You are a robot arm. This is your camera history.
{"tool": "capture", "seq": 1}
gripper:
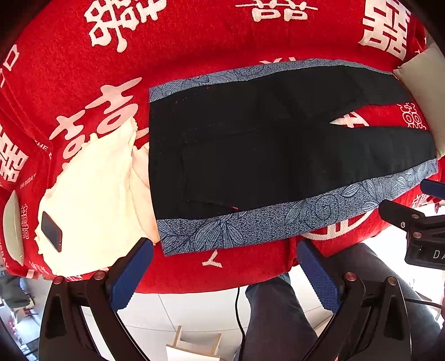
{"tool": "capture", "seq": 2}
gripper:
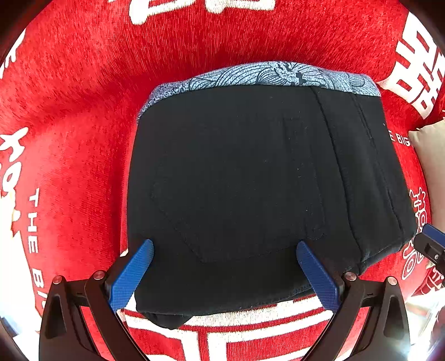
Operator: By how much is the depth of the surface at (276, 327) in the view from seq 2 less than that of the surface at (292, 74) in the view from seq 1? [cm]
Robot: 15.7
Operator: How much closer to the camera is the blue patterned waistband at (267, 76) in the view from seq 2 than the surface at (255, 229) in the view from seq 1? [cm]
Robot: 14.3
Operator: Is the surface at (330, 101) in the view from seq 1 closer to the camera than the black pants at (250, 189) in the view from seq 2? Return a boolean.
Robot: False
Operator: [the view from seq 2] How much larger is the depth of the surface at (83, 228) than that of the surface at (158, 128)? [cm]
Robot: 3.8
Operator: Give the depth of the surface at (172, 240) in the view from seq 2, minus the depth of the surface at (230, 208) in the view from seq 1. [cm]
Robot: -16.1
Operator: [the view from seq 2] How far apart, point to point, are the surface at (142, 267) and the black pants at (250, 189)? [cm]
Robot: 8.3
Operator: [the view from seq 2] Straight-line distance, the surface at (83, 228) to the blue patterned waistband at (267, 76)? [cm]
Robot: 25.2
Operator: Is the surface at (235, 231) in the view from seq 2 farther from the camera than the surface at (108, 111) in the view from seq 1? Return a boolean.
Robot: False
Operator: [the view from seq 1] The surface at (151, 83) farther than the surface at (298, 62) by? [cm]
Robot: 8.7
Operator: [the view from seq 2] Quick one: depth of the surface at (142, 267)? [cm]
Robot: 8.7
